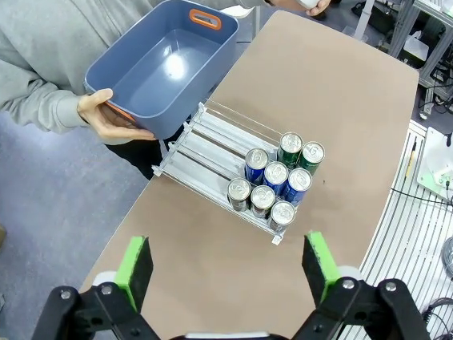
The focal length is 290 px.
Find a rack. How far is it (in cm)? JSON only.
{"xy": [206, 157], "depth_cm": 77.8}
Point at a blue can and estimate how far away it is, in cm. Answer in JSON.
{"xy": [300, 177], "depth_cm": 59.6}
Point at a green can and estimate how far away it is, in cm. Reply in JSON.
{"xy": [312, 151], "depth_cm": 61.8}
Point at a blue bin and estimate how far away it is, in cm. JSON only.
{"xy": [172, 57], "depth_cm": 62.5}
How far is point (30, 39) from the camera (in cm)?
44.3
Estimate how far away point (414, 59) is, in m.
1.748
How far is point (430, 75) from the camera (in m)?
1.727
